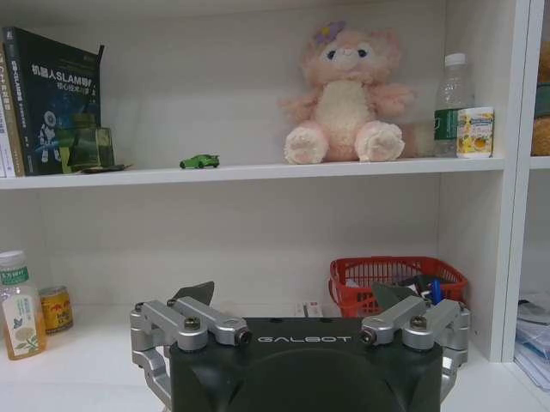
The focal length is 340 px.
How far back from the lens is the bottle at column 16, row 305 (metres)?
0.624 m
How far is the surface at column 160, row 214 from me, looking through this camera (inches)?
32.1 in
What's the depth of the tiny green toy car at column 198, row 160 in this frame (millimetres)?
602 mm
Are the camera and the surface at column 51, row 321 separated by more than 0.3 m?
Yes
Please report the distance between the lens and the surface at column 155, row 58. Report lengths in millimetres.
752 mm
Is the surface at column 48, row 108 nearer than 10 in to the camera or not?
No
